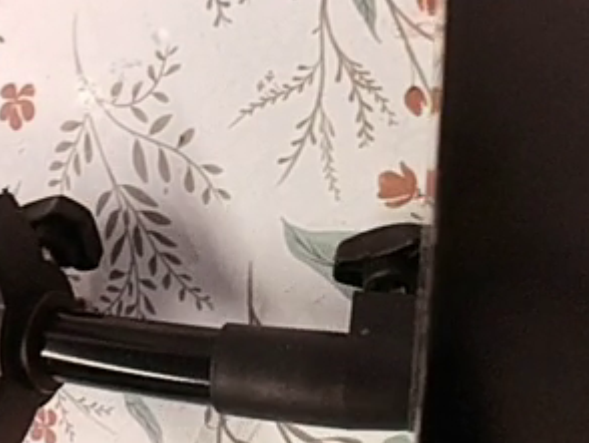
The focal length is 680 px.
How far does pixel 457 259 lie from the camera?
0.374 feet

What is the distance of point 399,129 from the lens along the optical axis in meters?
0.19

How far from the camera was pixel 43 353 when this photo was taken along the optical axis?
0.16m

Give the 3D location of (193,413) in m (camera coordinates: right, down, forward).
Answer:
(-0.031, 0.057, 0.197)

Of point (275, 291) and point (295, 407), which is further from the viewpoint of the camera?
point (275, 291)

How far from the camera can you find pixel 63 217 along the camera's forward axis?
18.6 cm

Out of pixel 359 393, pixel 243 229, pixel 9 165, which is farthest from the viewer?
pixel 9 165

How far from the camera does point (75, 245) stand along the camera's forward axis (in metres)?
0.19

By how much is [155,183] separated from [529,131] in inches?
4.84

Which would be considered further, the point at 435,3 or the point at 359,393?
the point at 435,3

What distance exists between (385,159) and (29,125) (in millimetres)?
118

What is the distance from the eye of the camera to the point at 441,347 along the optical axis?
0.11 metres

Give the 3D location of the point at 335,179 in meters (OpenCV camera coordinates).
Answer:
(0.011, -0.012, 0.190)

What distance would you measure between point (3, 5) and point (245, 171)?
0.11 m

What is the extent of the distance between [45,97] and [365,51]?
4.19 inches

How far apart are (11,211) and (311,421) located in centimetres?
8.9

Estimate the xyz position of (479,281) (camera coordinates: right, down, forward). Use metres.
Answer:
(0.031, 0.011, 0.113)

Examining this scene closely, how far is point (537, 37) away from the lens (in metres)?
0.11

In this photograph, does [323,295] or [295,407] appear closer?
[295,407]

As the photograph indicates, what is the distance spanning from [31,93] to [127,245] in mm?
63

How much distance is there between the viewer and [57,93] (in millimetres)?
213

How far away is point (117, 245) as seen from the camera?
20.5 cm

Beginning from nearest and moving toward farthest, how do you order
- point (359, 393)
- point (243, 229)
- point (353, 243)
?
point (359, 393) → point (353, 243) → point (243, 229)
